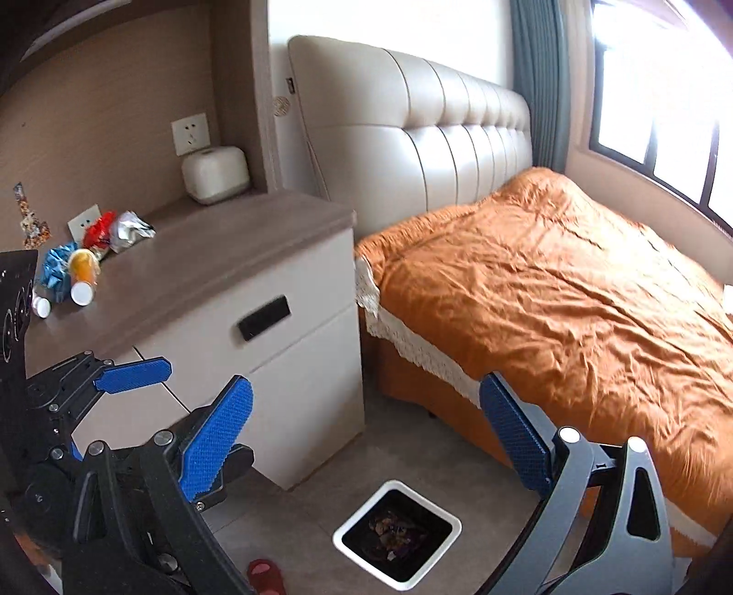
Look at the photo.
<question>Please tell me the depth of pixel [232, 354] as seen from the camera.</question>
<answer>about 33.7 cm</answer>
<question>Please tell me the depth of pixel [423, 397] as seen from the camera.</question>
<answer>about 80.3 cm</answer>
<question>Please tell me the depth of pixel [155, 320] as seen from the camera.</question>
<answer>about 22.0 cm</answer>
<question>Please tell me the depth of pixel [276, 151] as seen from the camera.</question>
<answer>about 43.1 cm</answer>
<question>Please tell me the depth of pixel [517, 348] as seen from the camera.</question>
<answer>about 53.2 cm</answer>
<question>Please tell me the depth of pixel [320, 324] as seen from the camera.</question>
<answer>about 44.4 cm</answer>
